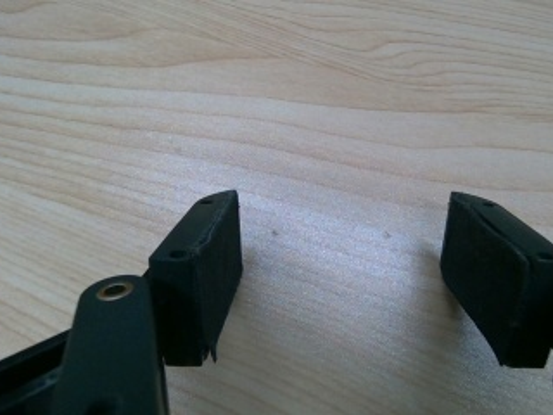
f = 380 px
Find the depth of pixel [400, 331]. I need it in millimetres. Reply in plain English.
Looks like 95 mm.
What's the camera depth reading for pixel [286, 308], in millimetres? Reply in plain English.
Looks like 101 mm.
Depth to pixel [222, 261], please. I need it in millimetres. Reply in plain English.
That's 80 mm.
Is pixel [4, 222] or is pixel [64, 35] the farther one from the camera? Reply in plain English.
Pixel [64, 35], I'd say.
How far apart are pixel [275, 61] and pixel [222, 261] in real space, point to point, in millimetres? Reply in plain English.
About 98 mm, straight-line.
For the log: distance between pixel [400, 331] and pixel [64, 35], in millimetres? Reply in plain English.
roughly 174 mm
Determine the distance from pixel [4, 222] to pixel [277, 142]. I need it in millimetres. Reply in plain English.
Somewhere around 88 mm.
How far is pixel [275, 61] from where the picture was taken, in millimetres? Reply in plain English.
About 149 mm from the camera.
